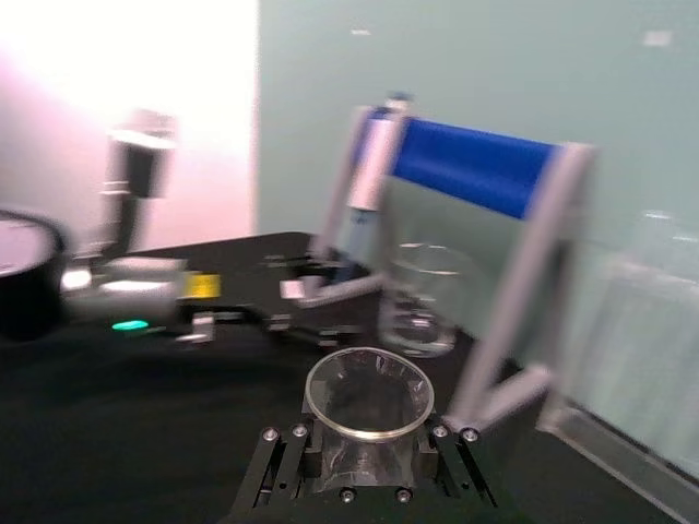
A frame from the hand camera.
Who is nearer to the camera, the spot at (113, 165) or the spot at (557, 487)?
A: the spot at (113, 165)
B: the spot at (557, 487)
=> B
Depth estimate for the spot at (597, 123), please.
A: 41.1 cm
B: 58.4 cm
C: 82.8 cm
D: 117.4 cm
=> A
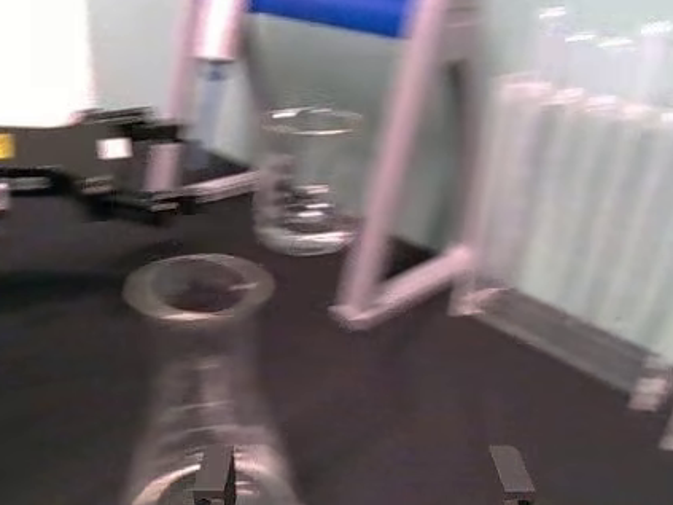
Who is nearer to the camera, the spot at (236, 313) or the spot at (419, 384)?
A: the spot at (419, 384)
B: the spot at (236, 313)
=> B
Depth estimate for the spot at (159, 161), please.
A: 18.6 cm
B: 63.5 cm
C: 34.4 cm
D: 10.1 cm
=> B
